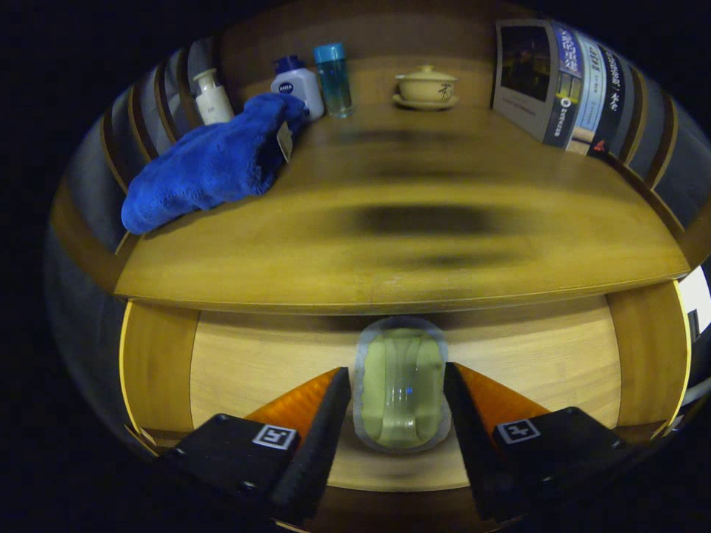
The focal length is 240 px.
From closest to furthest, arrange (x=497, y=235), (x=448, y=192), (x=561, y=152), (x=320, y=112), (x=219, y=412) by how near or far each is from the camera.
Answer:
(x=497, y=235) → (x=448, y=192) → (x=561, y=152) → (x=219, y=412) → (x=320, y=112)

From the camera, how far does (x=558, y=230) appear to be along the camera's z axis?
105mm

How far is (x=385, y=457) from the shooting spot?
0.465ft

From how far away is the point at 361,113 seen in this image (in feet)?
0.870

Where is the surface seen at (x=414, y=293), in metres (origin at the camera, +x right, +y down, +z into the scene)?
(0.025, 0.013, 0.103)

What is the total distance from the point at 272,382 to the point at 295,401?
0.130 m

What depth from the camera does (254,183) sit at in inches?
5.73

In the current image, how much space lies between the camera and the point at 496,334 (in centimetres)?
18.7

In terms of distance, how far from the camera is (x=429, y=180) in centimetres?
14.7

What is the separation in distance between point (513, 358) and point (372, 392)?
0.432 feet

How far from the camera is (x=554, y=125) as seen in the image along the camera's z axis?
0.457 feet

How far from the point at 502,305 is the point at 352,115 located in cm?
31.6

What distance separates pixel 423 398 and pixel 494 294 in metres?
0.107

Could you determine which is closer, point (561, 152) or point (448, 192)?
point (448, 192)

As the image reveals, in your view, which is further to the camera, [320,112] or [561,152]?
[320,112]

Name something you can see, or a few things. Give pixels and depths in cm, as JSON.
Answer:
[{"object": "tabletop", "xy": [404, 244], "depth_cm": 11.9}, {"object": "pale green case", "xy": [400, 384], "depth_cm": 15.1}]

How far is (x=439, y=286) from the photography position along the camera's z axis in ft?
0.335

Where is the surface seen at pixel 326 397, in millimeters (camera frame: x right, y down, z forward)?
(-17, 75, 106)
